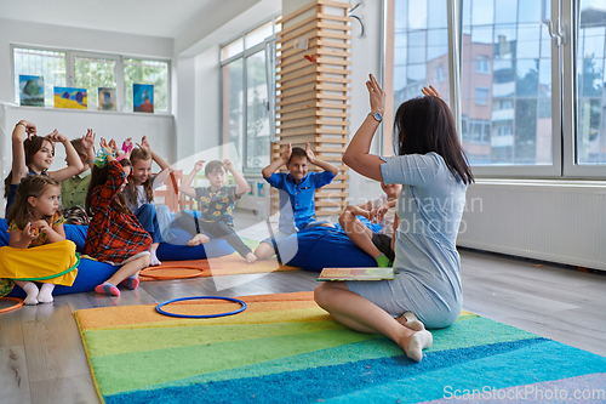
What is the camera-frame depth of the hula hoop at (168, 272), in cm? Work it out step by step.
Edges: (140, 273), (204, 271)
Real size across the line of sight: about 38.6 cm
Size in pixels = sqrt((204 - 140)^2 + (273 - 271)^2) = 64 px
Focal length: about 500 px
Depth = focal length * real size / size in pixels = 500 * 38.6 / 64 = 301.6 cm
